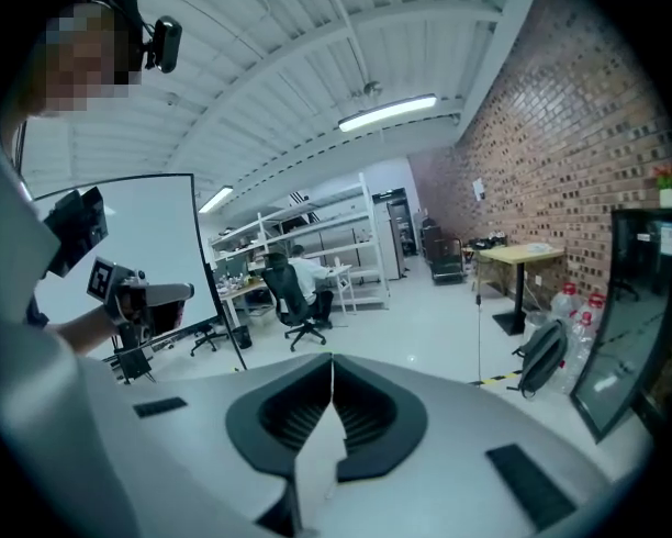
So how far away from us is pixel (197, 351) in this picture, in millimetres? roughly 1999 mm
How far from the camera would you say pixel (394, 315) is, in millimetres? roughly 2126 mm
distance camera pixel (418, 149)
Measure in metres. roughly 2.326 m
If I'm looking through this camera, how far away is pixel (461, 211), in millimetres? roughly 2801 mm
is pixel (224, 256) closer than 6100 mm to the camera yes
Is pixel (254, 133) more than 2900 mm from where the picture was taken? no
